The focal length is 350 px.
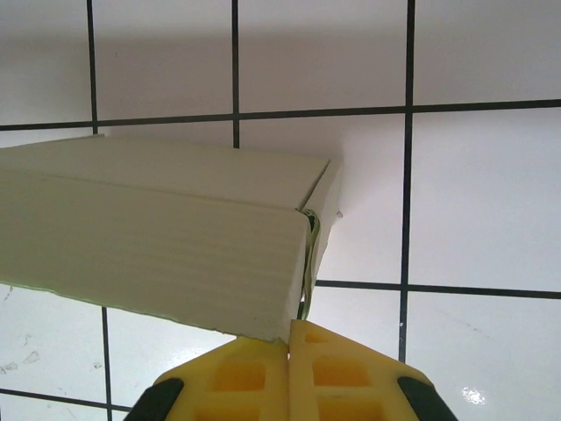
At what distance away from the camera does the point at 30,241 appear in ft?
0.303

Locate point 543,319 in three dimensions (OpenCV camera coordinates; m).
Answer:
(0.142, 0.057, 0.185)

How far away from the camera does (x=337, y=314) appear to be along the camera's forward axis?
208 millimetres

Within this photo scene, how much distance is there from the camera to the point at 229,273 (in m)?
0.082

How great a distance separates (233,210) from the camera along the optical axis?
0.101 m

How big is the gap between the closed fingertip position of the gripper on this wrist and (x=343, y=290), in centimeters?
11.9

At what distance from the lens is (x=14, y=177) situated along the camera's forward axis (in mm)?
118

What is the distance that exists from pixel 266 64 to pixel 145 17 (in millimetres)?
87

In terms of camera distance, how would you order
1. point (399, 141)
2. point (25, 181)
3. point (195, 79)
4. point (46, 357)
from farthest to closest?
1. point (46, 357)
2. point (195, 79)
3. point (399, 141)
4. point (25, 181)

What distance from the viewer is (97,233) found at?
0.094 m

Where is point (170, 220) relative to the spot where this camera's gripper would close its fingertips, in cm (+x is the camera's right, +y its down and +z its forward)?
(-3.3, -3.3, 0.4)

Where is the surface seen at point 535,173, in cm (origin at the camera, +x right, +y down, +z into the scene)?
(13.4, -2.1, 18.0)

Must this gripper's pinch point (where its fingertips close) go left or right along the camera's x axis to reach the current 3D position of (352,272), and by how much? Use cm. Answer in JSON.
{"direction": "right", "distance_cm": 4.1}

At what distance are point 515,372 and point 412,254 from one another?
8.5cm

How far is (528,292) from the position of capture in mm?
186

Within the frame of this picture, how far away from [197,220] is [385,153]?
0.435ft

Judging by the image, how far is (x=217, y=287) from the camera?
0.079 metres

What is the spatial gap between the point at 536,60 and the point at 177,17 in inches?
7.99

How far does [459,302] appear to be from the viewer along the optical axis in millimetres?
193

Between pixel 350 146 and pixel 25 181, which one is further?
pixel 350 146

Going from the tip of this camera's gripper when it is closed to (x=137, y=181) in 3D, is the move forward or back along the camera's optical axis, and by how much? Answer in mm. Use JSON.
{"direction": "forward", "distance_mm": 26}

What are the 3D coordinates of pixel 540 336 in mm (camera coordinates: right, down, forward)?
(141, 66, 186)

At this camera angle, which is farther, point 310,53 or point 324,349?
point 310,53

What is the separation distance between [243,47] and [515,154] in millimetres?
164

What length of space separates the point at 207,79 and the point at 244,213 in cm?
14.4

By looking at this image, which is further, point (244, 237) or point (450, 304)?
point (450, 304)

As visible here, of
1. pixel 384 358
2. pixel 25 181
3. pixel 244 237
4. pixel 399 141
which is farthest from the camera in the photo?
pixel 399 141
